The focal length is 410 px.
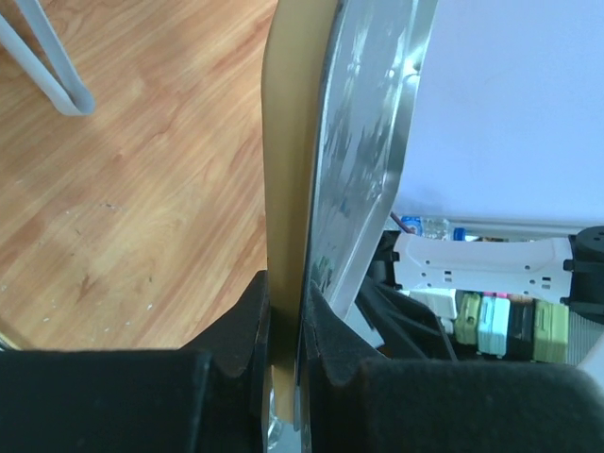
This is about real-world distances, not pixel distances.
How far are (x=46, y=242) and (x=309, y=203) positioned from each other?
0.901 ft

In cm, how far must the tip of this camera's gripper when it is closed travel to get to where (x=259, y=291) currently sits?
3.1

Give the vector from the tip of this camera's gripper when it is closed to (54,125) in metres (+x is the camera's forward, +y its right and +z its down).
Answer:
(0.144, -0.177, -0.094)

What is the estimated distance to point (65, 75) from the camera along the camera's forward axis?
289mm

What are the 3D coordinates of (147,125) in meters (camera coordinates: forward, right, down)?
(0.366, -0.141, -0.091)

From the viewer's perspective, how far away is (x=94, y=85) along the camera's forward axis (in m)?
0.32

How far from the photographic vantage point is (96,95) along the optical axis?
0.32 metres

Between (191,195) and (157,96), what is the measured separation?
0.10m

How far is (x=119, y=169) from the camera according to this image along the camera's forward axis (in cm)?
34.4

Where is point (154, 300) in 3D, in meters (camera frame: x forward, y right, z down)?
(0.385, -0.142, 0.071)

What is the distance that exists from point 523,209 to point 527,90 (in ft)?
0.86

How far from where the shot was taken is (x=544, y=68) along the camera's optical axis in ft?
2.03

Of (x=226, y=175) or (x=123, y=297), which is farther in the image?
(x=226, y=175)

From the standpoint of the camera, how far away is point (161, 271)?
0.39m

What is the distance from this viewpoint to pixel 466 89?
26.94 inches

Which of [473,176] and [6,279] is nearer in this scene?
[6,279]

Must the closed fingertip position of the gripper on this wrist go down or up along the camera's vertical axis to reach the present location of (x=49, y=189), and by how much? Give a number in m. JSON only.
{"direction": "up", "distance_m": 0.048}

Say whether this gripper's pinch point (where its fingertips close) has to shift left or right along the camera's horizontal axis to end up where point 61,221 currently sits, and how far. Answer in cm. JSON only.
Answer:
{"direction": "left", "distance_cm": 17.8}

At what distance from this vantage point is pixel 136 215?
0.36 m

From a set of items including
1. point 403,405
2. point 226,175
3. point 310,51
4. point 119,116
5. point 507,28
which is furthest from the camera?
point 507,28

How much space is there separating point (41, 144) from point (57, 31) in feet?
0.28

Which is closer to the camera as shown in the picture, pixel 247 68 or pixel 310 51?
pixel 310 51

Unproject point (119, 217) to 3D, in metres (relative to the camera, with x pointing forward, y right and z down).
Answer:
(0.347, -0.159, -0.008)

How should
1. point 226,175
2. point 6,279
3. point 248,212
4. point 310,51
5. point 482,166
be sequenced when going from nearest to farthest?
point 310,51 < point 6,279 < point 226,175 < point 248,212 < point 482,166

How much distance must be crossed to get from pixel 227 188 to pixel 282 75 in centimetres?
39.1

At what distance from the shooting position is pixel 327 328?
92mm
